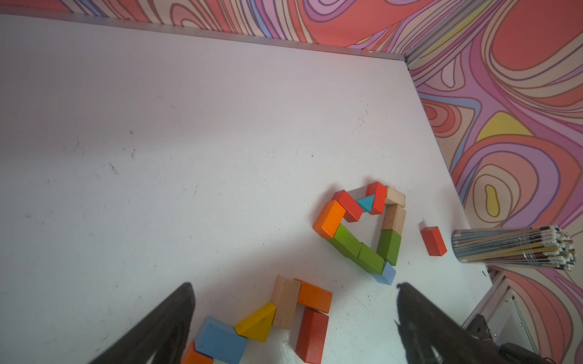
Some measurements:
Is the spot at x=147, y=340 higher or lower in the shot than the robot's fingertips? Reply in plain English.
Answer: In the shot, the spot at x=147, y=340 appears lower than the robot's fingertips.
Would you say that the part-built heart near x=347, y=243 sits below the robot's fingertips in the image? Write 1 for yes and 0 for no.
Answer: 0.
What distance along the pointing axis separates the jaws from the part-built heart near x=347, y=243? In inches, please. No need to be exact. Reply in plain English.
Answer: 9 inches.
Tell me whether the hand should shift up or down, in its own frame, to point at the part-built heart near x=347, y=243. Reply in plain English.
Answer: The gripper should go down.
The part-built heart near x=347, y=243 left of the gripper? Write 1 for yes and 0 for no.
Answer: 0
